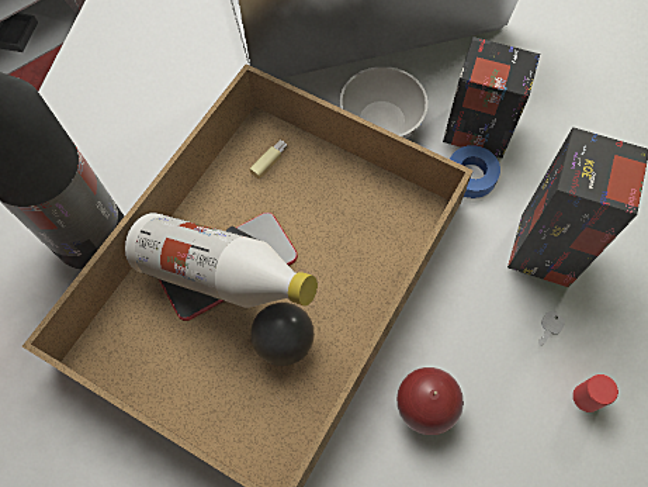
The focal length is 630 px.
Prompt: What distance is the spot at pixel <305, 363> from the camera at? [inches] Leave out the unit.
Response: 26.6

Prompt: How far is the spot at pixel <262, 438> from where the picture was taken? [inches] Leave out the unit.
Response: 25.4

Prompt: Is distance camera to the plug at <269, 159> smaller than 20 inches? Return a boolean.
Response: False

Prompt: What is the distance between the camera and the box at <579, 207>? [inches] Leave out the unit.
Response: 22.2

Prompt: Quick one: depth of the cylinder at <595, 393>? [inches] Leave out the unit.
Response: 24.2

Prompt: Which has the larger depth value, the spot at pixel <239, 254> or the spot at pixel <537, 165>?
Response: spot at pixel <537, 165>

